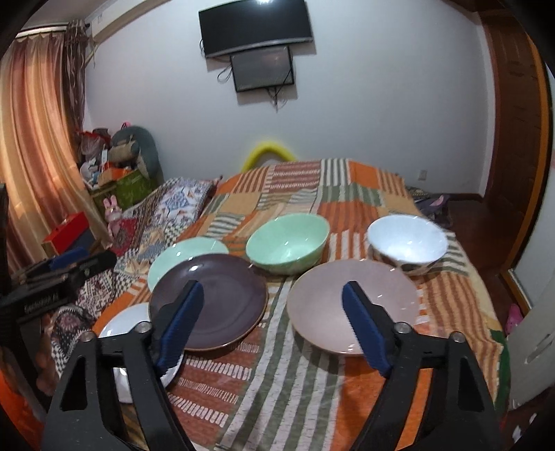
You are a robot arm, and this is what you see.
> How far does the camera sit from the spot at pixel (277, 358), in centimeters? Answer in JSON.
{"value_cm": 22}
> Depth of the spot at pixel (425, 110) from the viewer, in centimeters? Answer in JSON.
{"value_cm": 112}
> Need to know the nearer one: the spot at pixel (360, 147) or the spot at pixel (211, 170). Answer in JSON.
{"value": "spot at pixel (360, 147)"}
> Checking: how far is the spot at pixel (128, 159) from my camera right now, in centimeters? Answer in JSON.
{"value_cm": 135}
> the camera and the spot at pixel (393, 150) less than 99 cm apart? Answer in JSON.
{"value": false}
